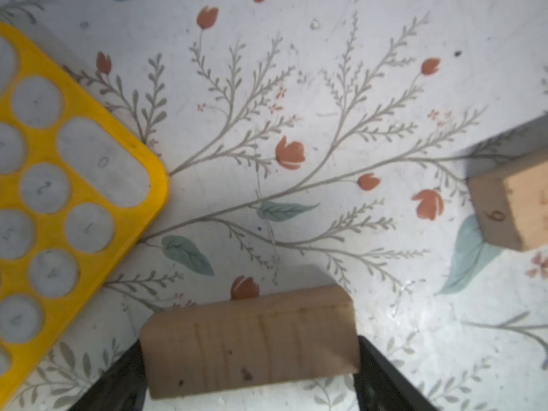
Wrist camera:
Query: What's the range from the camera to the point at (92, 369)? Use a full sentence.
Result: From where the picture was taken, the point at (92, 369) is about 3.7 inches away.
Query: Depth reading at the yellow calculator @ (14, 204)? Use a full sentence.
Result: In camera coordinates, the yellow calculator @ (14, 204) has a depth of 3.0 inches.
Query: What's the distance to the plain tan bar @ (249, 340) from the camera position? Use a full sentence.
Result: The range from the camera to the plain tan bar @ (249, 340) is 3.3 inches.
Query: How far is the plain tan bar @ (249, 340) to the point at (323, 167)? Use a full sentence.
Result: The real-world distance between the plain tan bar @ (249, 340) and the point at (323, 167) is approximately 2.5 inches.
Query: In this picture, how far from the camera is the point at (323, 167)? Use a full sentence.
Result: From the viewpoint of this photo, the point at (323, 167) is 3.8 inches away.
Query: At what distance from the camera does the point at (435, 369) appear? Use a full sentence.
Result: The point at (435, 369) sits 4.1 inches from the camera.
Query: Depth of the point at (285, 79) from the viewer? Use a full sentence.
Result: The camera is separated from the point at (285, 79) by 3.7 inches.
